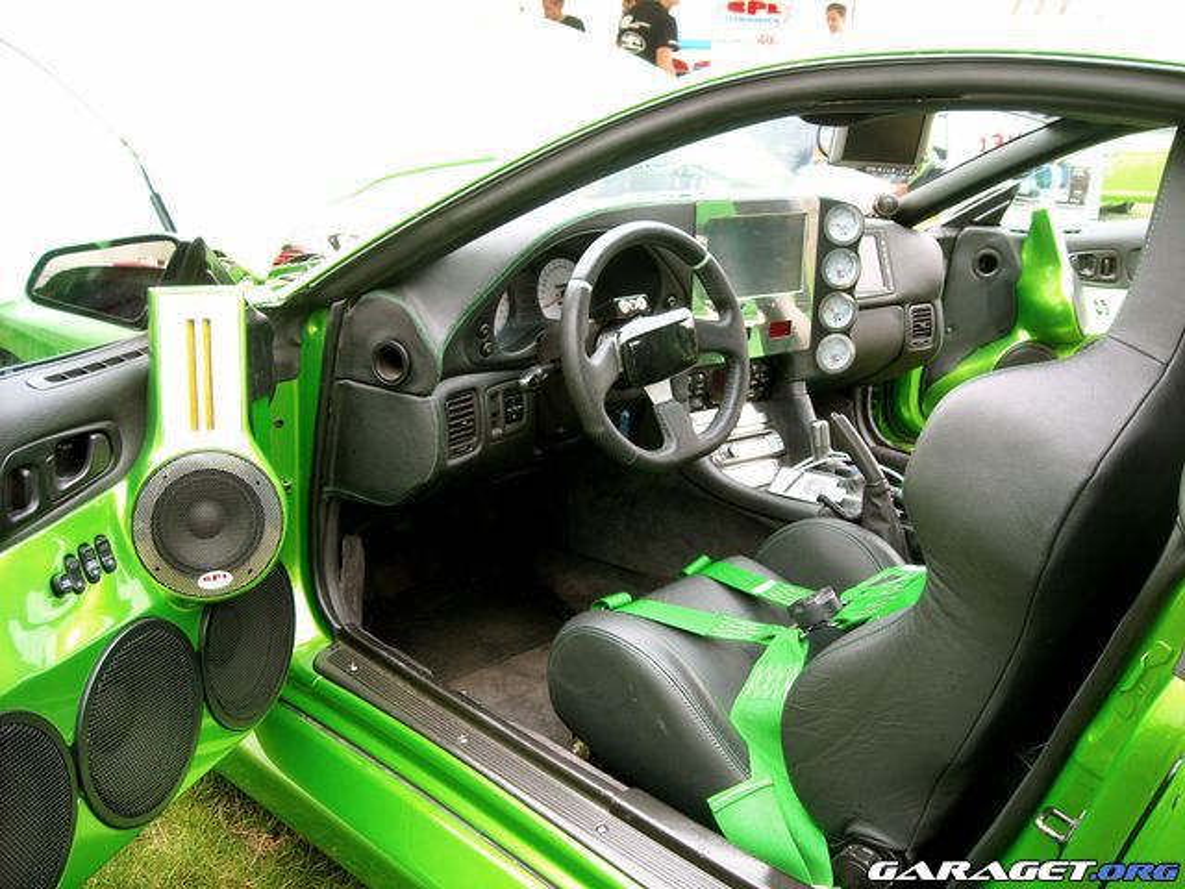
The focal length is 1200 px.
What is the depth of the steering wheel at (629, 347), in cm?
168.5
